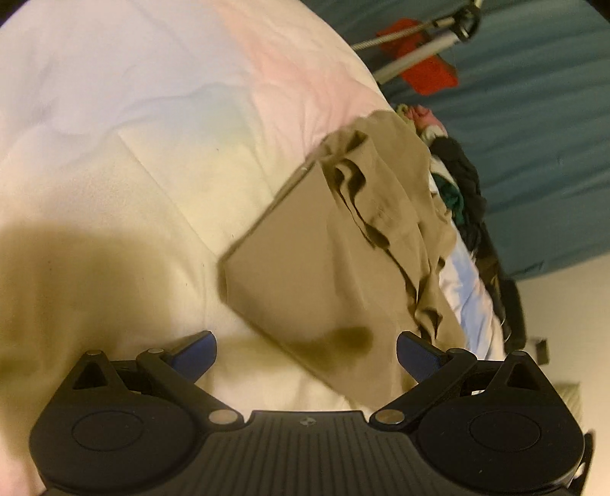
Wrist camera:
<question>Which one's further back, the point at (x=165, y=316) or the point at (x=525, y=100)?</question>
<answer>The point at (x=525, y=100).</answer>
<question>how far away is the point at (x=150, y=203) from the camera in this shot</question>
<answer>12.2 cm.</answer>
<question>Is the point at (x=250, y=165) or the point at (x=228, y=254) the nearer one?</question>
<answer>The point at (x=228, y=254).</answer>
<question>Given the point at (x=170, y=256) and the point at (x=466, y=219), return the one closer to the camera.</question>
<answer>The point at (x=170, y=256).</answer>
<question>Please estimate how far the point at (x=150, y=203) lies from the point at (x=165, y=316).</question>
<answer>5.6 cm.</answer>
